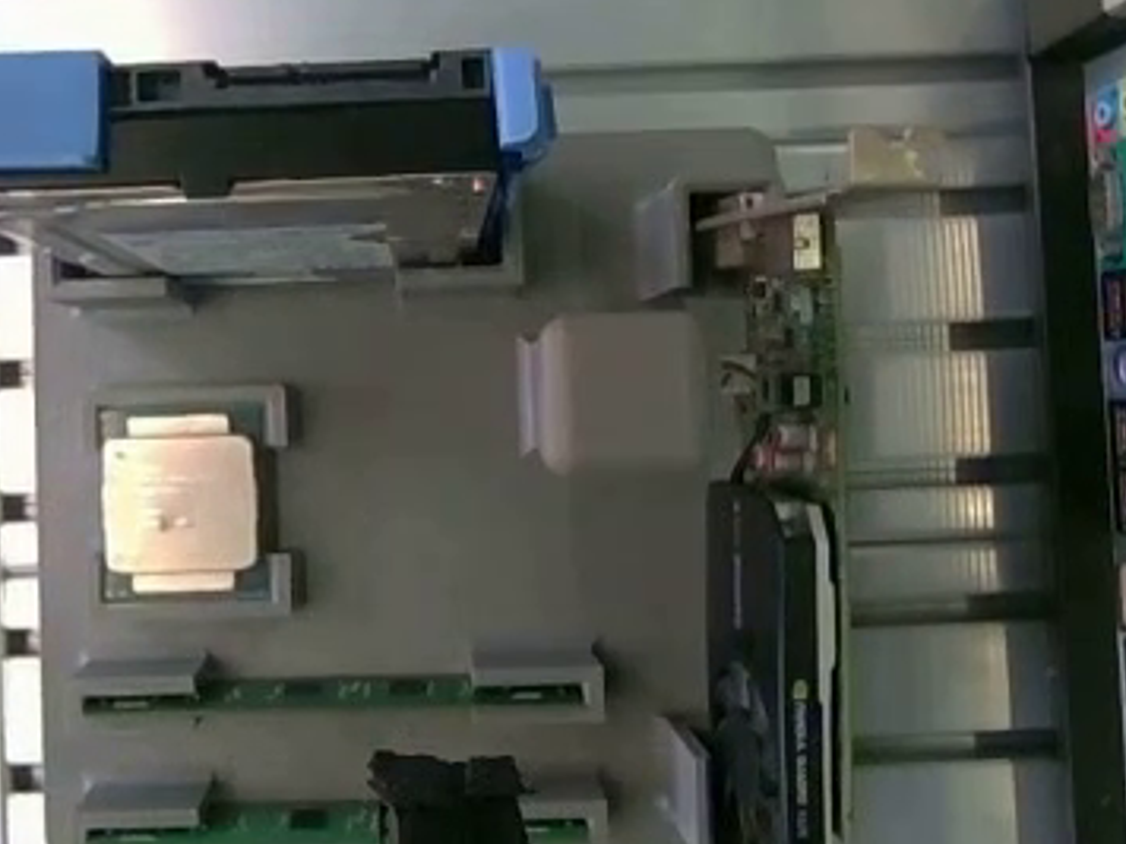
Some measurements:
If you cropped rows off the bottom of the photo one at a time, which of the bare processor at (175, 510) or the ram at (298, 820) would disappear first? -> The ram
Which direction, right or left as seen in the image, should the graphics card at (782, 671) be nudged to get it farther from the hard drive at (213, 184)? -> Right
If you traced a finger across the picture starting from its left side, would it hit the ram at (298, 820) after the graphics card at (782, 671)? -> No
If a pan meant to centre the ram at (298, 820) went the wrong way, which edge of the view would the ram at (298, 820) drift toward, right or left? -> Left
